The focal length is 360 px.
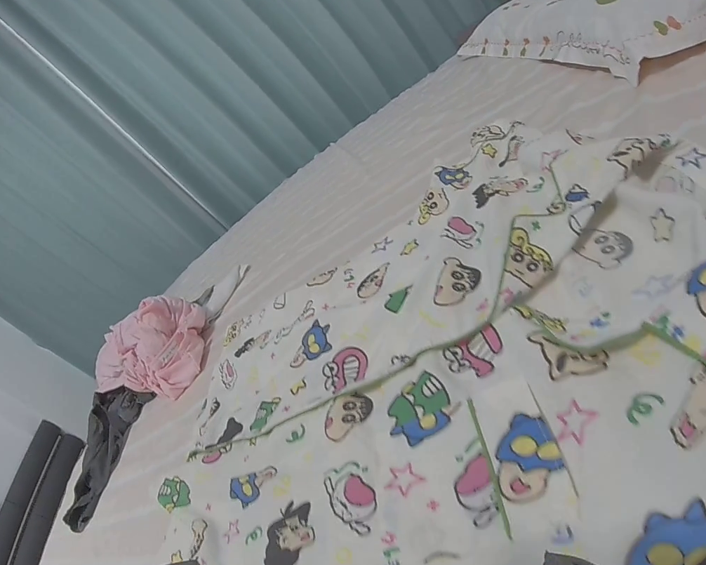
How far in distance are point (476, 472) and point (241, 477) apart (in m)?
0.229

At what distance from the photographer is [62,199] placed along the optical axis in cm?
159.1

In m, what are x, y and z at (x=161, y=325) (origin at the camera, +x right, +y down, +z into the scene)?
(-0.365, 0.067, 0.650)

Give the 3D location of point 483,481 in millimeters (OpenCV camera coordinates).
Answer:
(72, 103, 167)

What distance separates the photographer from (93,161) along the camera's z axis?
60.18 inches

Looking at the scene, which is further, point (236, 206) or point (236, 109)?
point (236, 206)

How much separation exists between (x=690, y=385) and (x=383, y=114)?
3.762 feet

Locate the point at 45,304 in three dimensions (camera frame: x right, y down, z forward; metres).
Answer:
(-1.914, 0.017, 1.898)

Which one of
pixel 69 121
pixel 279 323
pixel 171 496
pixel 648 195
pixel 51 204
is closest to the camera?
pixel 648 195

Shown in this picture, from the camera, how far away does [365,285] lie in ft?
1.313

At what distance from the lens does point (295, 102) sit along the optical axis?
148.7 cm

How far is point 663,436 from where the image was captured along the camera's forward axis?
122 mm

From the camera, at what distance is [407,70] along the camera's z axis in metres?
1.445

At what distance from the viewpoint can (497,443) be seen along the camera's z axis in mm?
179

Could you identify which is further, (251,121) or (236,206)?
(236,206)

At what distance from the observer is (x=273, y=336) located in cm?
44.3

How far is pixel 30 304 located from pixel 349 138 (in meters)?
2.210

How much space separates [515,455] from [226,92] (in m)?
1.675

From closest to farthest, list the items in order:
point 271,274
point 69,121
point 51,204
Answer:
point 271,274 < point 69,121 < point 51,204

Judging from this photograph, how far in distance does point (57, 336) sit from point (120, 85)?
1.641m

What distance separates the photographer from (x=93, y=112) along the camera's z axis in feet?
4.666

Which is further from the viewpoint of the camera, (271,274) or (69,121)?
(69,121)

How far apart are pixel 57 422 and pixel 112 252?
130.8 cm
